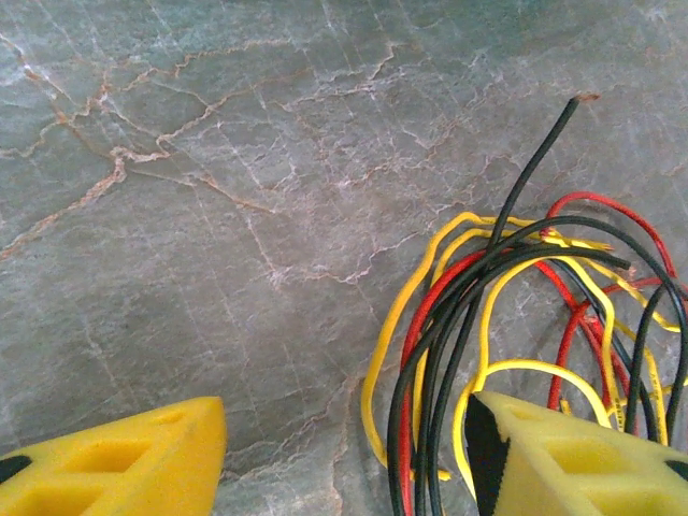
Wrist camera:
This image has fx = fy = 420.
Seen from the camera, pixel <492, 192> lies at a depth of 17.3 cm.
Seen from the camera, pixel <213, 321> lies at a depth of 11.8 cm.
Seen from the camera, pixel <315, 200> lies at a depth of 13.7 cm.
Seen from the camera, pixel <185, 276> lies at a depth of 11.6 cm.
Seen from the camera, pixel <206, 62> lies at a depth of 12.7 cm.
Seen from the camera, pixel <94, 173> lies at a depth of 11.0 cm.
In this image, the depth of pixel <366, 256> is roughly 14.2 cm.
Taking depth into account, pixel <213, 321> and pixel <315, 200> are 4.9 cm apart.
